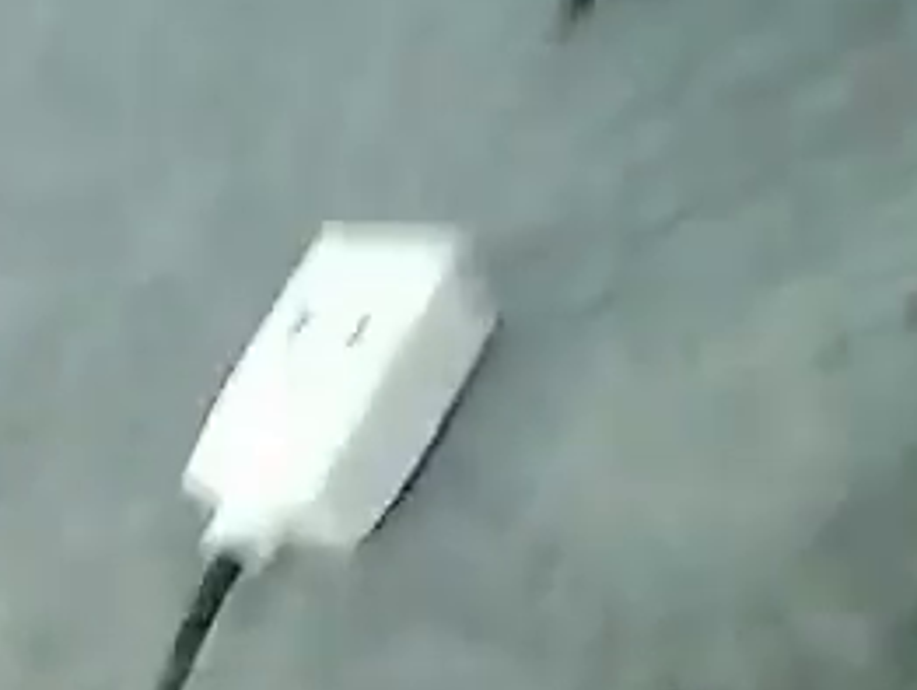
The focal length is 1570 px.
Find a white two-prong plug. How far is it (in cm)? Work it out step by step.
Position in the image: (355, 369)
Opposite edges: (253, 343), (424, 446)
Apparent size = √((424 − 253)² + (446 − 343)²) = 200 px
Actual size ≈ 3.2 cm
Depth = focal length × actual size ÷ apparent size = 1570 × 3.2 ÷ 200 = 25.1 cm
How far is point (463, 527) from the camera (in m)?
0.24
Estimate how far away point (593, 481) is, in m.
0.23
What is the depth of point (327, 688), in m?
0.24
